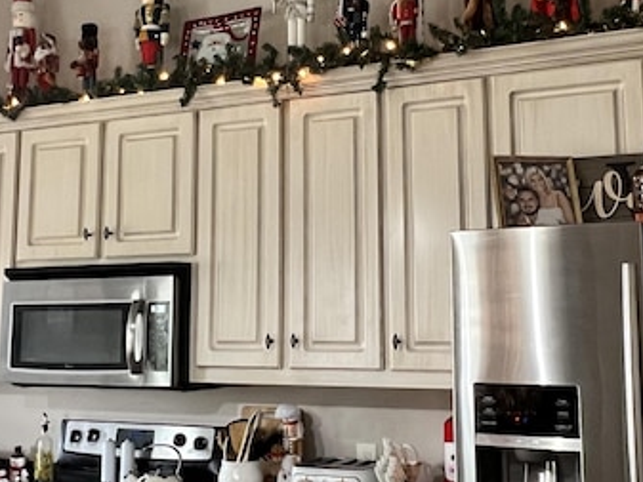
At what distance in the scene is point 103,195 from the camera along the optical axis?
3.49m

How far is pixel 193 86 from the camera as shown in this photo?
10.8ft

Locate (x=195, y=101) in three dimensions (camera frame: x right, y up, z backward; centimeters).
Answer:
(-44, 49, -332)

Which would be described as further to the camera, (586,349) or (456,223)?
(456,223)

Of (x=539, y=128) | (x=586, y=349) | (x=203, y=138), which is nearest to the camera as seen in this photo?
(x=586, y=349)

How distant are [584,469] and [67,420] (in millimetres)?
2338

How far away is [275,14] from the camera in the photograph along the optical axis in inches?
140

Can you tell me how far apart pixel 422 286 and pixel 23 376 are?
5.19 feet

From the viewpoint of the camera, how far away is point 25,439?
13.1 ft

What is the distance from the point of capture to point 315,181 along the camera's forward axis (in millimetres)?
3098

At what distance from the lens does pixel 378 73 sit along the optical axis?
9.78 ft

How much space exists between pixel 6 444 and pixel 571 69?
2.76m

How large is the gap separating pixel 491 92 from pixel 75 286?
165 centimetres

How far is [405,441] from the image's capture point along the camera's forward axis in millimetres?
3246

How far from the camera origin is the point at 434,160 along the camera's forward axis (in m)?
2.91

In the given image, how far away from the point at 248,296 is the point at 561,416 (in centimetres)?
129

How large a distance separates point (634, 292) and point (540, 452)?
0.48 m

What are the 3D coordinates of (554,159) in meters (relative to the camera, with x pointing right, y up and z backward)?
(0.64, 0.23, -2.59)

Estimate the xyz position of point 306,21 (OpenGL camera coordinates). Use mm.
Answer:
(-54, 783, -3354)

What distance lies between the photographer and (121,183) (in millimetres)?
3453

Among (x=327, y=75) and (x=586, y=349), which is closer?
(x=586, y=349)

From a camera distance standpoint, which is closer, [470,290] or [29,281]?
[470,290]

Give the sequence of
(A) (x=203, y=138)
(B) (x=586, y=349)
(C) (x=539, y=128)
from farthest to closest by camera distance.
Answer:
1. (A) (x=203, y=138)
2. (C) (x=539, y=128)
3. (B) (x=586, y=349)
